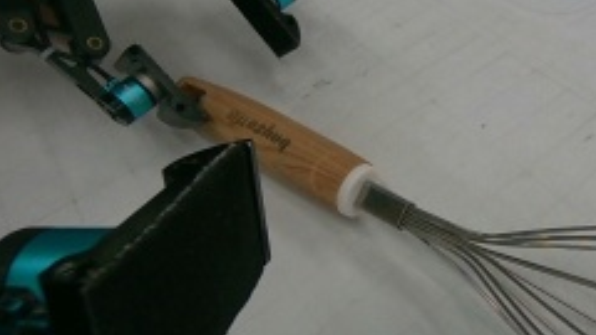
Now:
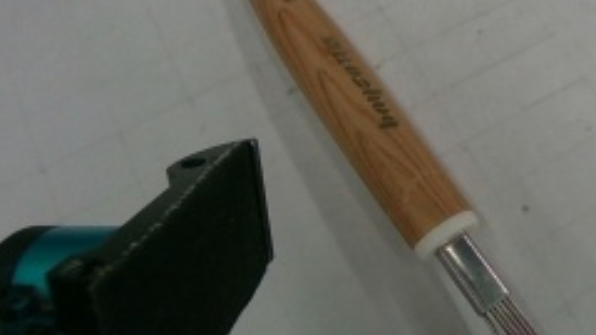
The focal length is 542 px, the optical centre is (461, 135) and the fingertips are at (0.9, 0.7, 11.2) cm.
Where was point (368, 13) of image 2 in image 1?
[353, 48]
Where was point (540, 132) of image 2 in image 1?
[483, 84]
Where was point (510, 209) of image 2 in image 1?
[472, 128]
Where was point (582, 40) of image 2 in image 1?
[501, 35]
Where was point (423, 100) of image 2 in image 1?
[399, 83]
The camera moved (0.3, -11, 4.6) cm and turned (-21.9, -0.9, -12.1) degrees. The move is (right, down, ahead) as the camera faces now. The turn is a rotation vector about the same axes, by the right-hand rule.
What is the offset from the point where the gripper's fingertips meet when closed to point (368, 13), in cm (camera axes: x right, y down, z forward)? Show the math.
Match in image 1: (353, 48)
Lens distortion: small
With the camera's turn undone = (353, 48) rotated by (21.9, 0.9, 12.1) degrees = (393, -214)
Disparity in y = -214 - 13 = -227 px
Pixels from centre = -214 - 135 = -349 px
Depth = (focal length × move down - pixels from centre × move ahead) / disparity = (542 × (-11) - (-349) × 4.6) / (-227) = (-5962 - (-1605.4)) / (-227) = -4356.6 / (-227) = 19.2 cm
Right of the camera = (x - centre x) × depth / focal length = (368 - 461) × 19.2 / 542 = -3.3 cm
Down from the camera = (y - centre y) × depth / focal length = (13 - 135) × 19.2 / 542 = -4.3 cm
From the fingertips = (right, down, depth) - fingertips = (-3.3, -4.3, 19.2) - (0.9, 0.7, 11.2) = (-4.2, -5.0, 8.0) cm
Between the fingers? no
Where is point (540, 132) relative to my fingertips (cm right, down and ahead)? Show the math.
Match in image 1: (483, 84)
Lens distortion: small
With the camera's turn undone = (483, 84) rotated by (21.9, 0.9, 12.1) degrees = (530, -135)
Disparity in y = -135 - 132 = -267 px
Pixels from centre = -135 - 135 = -270 px
Depth = (focal length × move down - pixels from centre × move ahead) / disparity = (542 × (-11) - (-270) × 4.6) / (-267) = (-5962 - (-1242)) / (-267) = -4720 / (-267) = 17.7 cm
Right of the camera = (x - centre x) × depth / focal length = (540 - 461) × 17.7 / 542 = 2.6 cm
Down from the camera = (y - centre y) × depth / focal length = (132 - 135) × 17.7 / 542 = -0.1 cm
From the fingertips = (right, down, depth) - fingertips = (2.6, -0.1, 17.7) - (0.9, 0.7, 11.2) = (1.7, -0.8, 6.5) cm
Between the fingers? no
